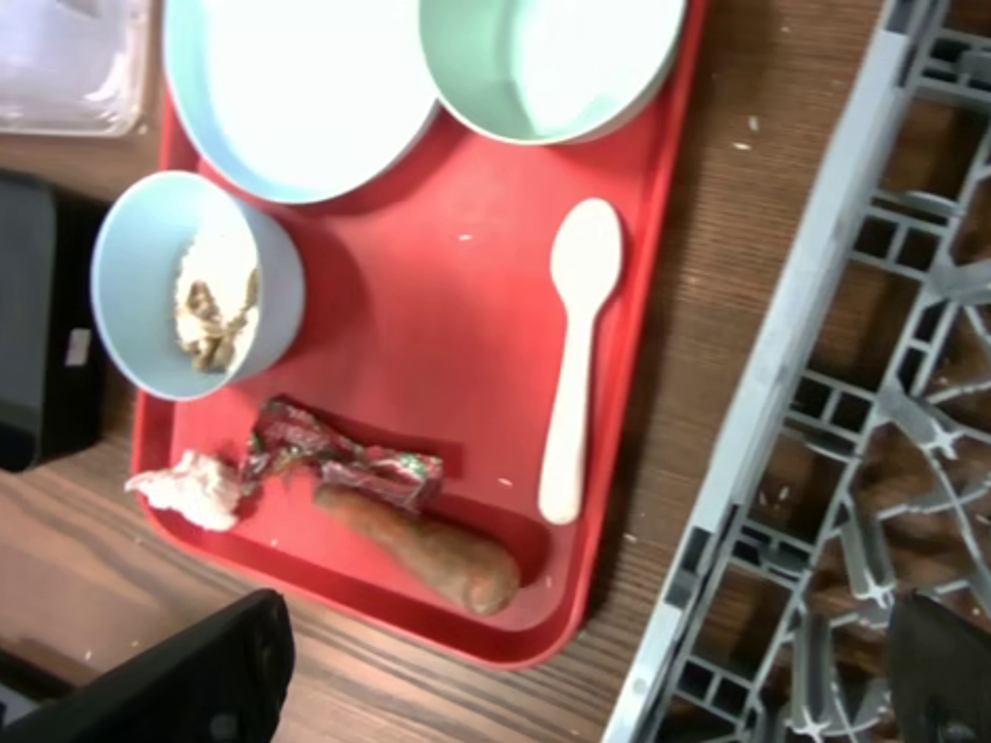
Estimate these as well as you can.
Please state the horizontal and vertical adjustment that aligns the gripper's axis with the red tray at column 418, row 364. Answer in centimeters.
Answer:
left by 9.2 centimeters and down by 7.4 centimeters
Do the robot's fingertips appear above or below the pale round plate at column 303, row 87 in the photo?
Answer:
below
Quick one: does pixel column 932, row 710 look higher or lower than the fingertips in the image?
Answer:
lower
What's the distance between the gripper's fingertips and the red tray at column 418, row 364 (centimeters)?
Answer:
28.7 centimeters
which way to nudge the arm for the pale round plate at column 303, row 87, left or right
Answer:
left
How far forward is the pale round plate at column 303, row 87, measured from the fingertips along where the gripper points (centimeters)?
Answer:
33.1 centimeters
